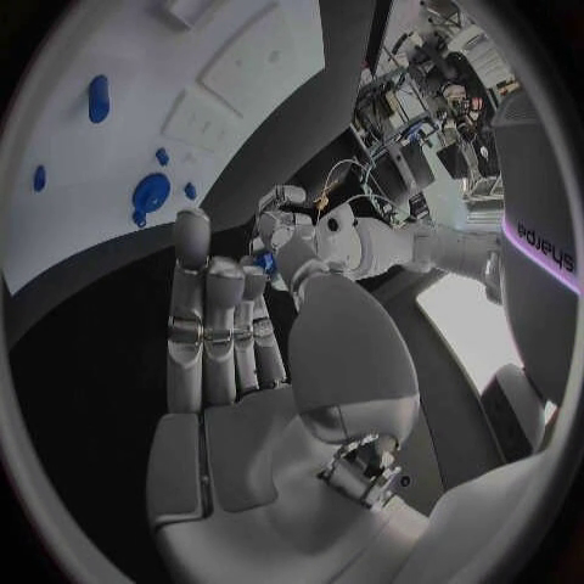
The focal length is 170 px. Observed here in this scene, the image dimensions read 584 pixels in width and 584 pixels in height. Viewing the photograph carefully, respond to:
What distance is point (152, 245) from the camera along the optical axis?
29.6cm

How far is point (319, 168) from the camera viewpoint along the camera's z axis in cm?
121.8

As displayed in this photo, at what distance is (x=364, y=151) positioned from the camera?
930mm

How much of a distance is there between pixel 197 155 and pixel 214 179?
0.319 ft

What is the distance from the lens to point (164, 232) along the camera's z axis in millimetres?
305

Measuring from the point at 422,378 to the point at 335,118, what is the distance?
215.2 cm

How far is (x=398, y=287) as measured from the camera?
97.51 inches

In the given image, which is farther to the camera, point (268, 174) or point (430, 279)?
point (430, 279)

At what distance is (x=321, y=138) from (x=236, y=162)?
1.143 ft

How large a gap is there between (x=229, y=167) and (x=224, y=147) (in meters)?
0.07

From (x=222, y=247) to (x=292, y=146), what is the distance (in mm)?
823

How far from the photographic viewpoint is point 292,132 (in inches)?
13.17

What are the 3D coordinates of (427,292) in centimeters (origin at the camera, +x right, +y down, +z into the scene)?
(206.3, 1.6, 188.2)

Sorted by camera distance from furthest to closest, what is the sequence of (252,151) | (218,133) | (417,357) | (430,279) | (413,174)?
1. (430,279)
2. (417,357)
3. (413,174)
4. (252,151)
5. (218,133)

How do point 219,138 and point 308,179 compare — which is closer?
point 219,138

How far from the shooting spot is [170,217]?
0.27 m

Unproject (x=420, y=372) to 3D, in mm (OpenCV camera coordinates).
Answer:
(1580, 775, 1467)

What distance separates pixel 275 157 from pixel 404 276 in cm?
301.7

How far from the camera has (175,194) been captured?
0.23 metres

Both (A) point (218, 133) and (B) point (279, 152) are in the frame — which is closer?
(A) point (218, 133)

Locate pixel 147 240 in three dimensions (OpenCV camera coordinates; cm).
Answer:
(-29.6, -8.7, 26.7)

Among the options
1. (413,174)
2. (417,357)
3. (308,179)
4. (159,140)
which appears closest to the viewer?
(159,140)

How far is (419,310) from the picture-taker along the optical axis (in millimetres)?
1943
